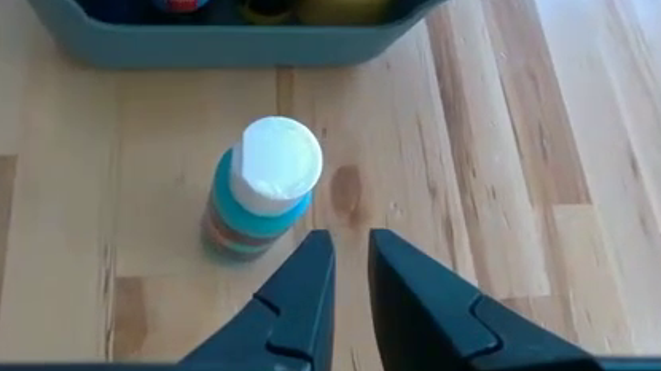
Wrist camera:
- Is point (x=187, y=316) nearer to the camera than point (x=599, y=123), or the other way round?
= point (x=187, y=316)
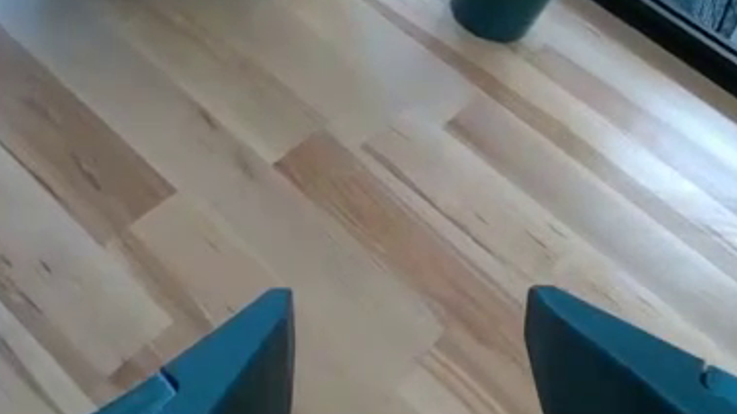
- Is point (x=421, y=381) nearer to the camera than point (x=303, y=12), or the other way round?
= point (x=421, y=381)
